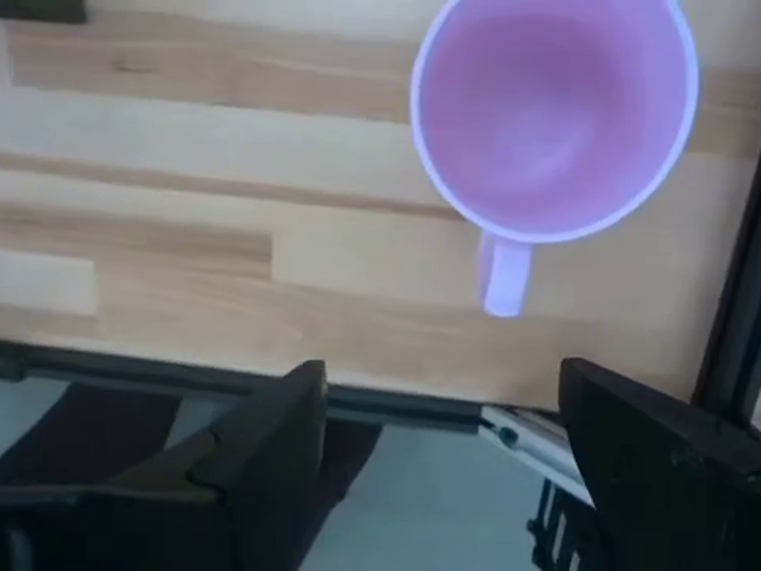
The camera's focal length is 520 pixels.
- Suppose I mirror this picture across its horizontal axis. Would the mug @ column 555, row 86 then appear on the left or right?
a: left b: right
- b
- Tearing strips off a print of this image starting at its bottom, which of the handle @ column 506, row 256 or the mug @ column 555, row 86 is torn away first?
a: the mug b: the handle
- b
